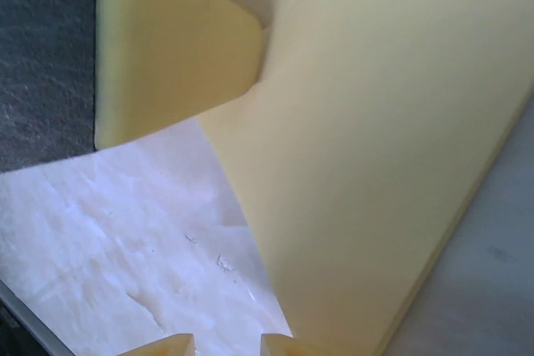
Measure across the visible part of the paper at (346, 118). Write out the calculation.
Real span ≈ 5.0 cm
Edge pixels: (261, 73), (476, 187)
Span in the image = √((476 − 261)² + (187 − 73)²) = 243 px
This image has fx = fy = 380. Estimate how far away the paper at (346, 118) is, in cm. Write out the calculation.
Distance = focal length × real span / span in the image = 380 × 5.0 / 243 = 7.8 cm
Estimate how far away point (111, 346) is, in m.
0.202
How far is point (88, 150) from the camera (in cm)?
6.0
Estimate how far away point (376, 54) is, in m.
0.069
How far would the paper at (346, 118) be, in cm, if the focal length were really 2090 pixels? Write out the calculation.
Distance = focal length × real span / span in the image = 2090 × 5.0 / 243 = 43.0 cm
